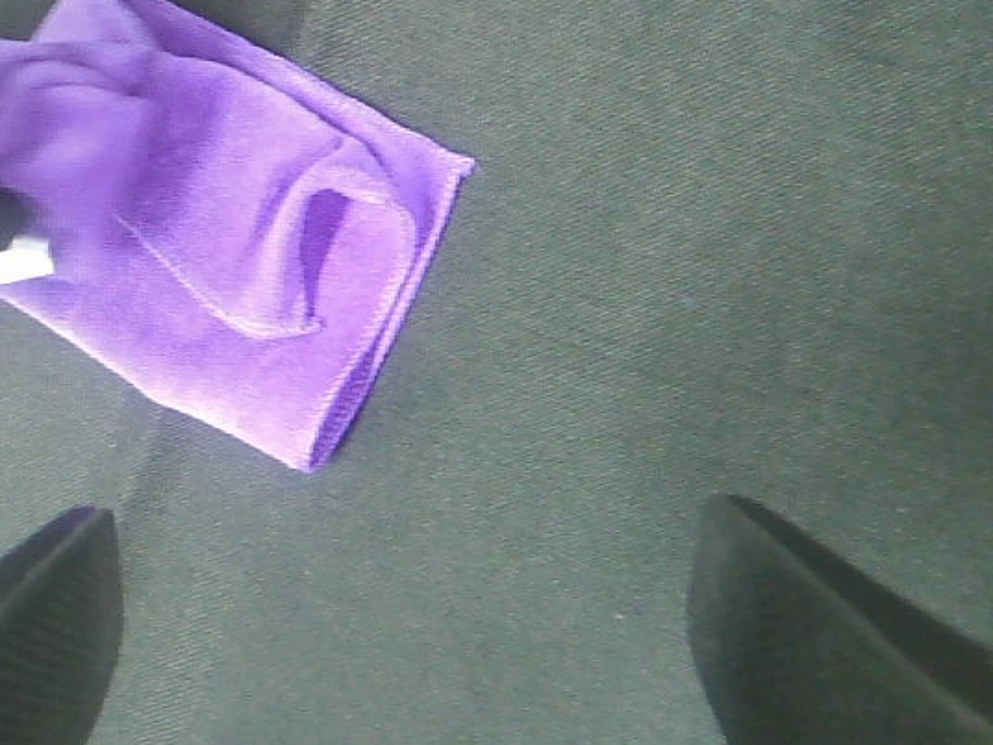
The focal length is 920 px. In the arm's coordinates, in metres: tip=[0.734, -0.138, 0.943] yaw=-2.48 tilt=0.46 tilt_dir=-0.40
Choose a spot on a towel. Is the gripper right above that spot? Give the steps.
Towel: pixel (241, 221)
Where the gripper would land: (527, 441)
Gap right in the picture ≈ -0.102 m
Gap up in the picture ≈ 0.078 m
Picture right, in the arm's axes = (cos(yaw), sin(yaw)) = (cos(-2.48), sin(-2.48)) = (-0.789, -0.614)
Picture up, in the arm's axes = (-sin(yaw), cos(yaw)) = (0.614, -0.789)
Move = gap right × picture right + gap up × picture up = -0.102 × (-0.789, -0.614) + 0.078 × (0.614, -0.789) = (0.128, 0.001) m
Target = tip + move = (0.734, -0.138) + (0.128, 0.001) = (0.862, -0.137) m
Distance to move = √(0.128² + 0.001²) = 0.128 m
Lined up (within 0.02 m)? 0.128 ≥ 0.02, so no
